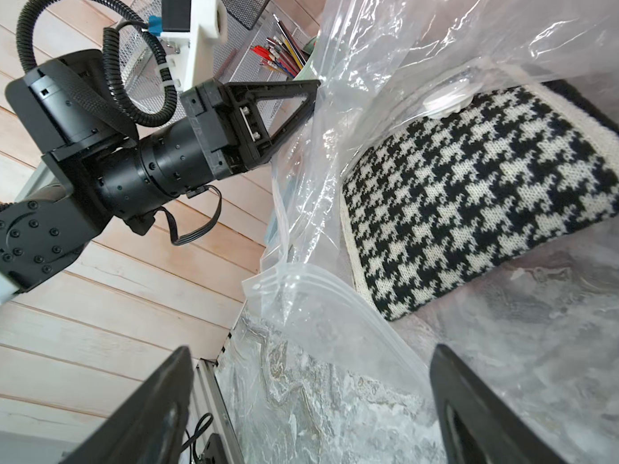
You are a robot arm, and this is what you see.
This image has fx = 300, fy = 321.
### If the camera pans right, will the round white valve located at <447, 100> drift toward the middle of the frame?
Yes

### If someone said the camera shows the round white valve located at <447, 100> on the gripper's left, would you agree or disagree?
Disagree

